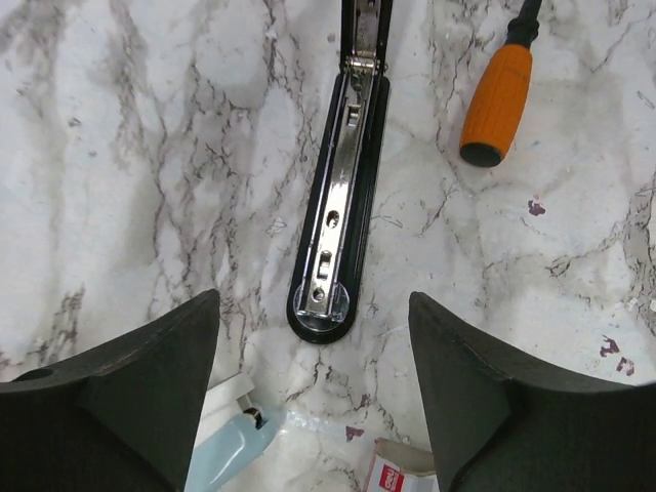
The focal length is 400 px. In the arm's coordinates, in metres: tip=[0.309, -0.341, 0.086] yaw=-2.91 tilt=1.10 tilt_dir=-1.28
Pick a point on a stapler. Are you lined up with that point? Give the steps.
Stapler: at (336, 220)
Going straight down, the gripper lands at: (328, 312)
Gap right in the image ≈ 0.004 m
Gap up in the image ≈ 0.044 m
Image right, in the arm's axes = (cos(yaw), sin(yaw)) = (cos(-2.91), sin(-2.91)) = (-0.973, -0.230)
Image up, in the arm's axes = (-sin(yaw), cos(yaw)) = (0.230, -0.973)
Move = gap right * image right + gap up * image up = 0.004 * (-0.973, -0.230) + 0.044 * (0.230, -0.973) = (0.006, -0.044) m
New position = tip + move = (0.309, -0.341) + (0.006, -0.044) = (0.315, -0.385) m
Distance to move = sqrt(0.006^2 + (-0.044)^2) = 0.044 m
Lined up (within 0.02 m)? 0.044 >= 0.02, so no
